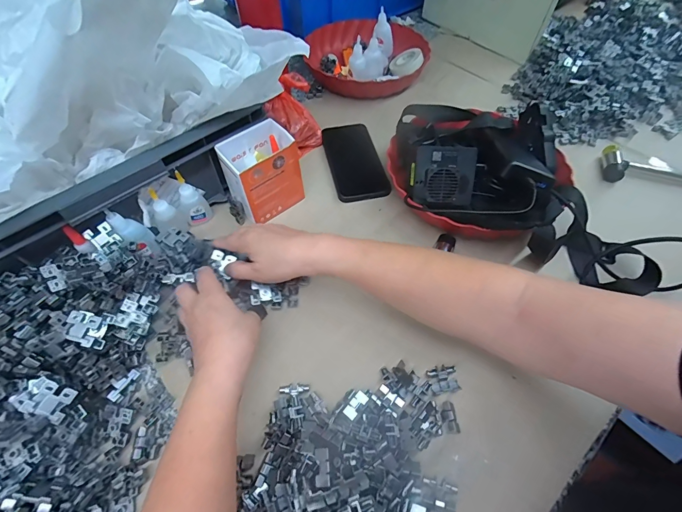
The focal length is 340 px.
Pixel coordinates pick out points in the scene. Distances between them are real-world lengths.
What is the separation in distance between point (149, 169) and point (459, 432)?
0.418m

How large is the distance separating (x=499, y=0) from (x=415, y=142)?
0.486 meters

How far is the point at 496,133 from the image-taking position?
1.517ft

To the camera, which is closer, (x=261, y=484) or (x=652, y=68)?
(x=261, y=484)

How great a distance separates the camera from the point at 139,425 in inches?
12.71

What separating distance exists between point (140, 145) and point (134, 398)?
262 mm

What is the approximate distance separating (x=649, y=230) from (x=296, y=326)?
589 mm

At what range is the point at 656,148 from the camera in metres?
0.569

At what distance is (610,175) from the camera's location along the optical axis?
1.666 ft

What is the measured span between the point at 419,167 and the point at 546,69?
456 millimetres

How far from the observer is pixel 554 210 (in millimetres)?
378

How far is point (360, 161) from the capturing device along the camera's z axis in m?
0.520

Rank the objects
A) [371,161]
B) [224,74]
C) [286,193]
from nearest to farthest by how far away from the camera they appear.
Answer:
[224,74] → [286,193] → [371,161]

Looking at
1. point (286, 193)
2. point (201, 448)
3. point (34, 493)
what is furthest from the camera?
point (286, 193)

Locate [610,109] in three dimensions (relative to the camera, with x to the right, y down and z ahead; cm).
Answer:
(46.0, -25.0, 57.9)

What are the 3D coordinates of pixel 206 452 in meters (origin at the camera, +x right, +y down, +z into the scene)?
(-0.088, 0.128, 0.220)

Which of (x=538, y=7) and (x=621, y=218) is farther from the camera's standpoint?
(x=538, y=7)

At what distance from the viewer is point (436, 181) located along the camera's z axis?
0.415m

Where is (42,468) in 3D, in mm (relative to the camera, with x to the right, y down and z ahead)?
(-250, 178, 284)

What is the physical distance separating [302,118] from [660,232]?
1.973 feet

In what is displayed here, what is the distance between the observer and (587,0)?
0.870 meters

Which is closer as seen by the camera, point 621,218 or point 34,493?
point 34,493

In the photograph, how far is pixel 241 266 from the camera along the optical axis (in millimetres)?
371
